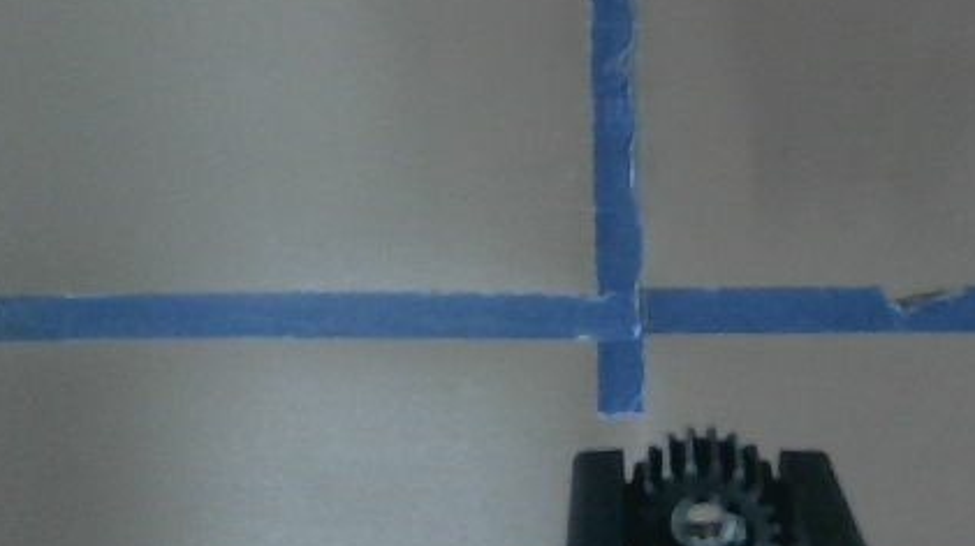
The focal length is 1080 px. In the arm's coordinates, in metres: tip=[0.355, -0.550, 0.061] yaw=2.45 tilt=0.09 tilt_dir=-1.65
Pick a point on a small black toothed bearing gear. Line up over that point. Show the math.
Small black toothed bearing gear: at (700, 496)
Where the gripper would land: (700, 519)
Error right in the image ≈ 0.001 m
Error up in the image ≈ 0.007 m
Image right, in the arm's axes = (cos(yaw), sin(yaw)) = (cos(2.45), sin(2.45)) = (-0.770, 0.638)
Image up, in the arm's axes = (-sin(yaw), cos(yaw)) = (-0.638, -0.770)
Move = error right × image right + error up × image up = 0.001 × (-0.770, 0.638) + 0.007 × (-0.638, -0.770) = (-0.005, -0.005) m
New position = tip + move = (0.355, -0.550) + (-0.005, -0.005) = (0.350, -0.555) m
Length of the move = √((-0.005)² + (-0.005)²) = 0.007 m
Lined up before the move (within 0.02 m)? 0.007 < 0.02, so yes
